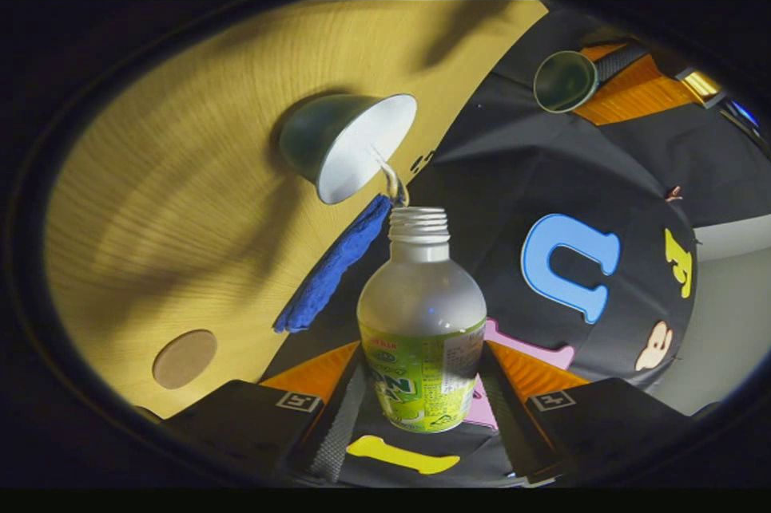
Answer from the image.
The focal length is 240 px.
the bottle at pixel (419, 302) width, estimated	6.1 centimetres
the bottle at pixel (419, 302) camera distance	10.1 centimetres
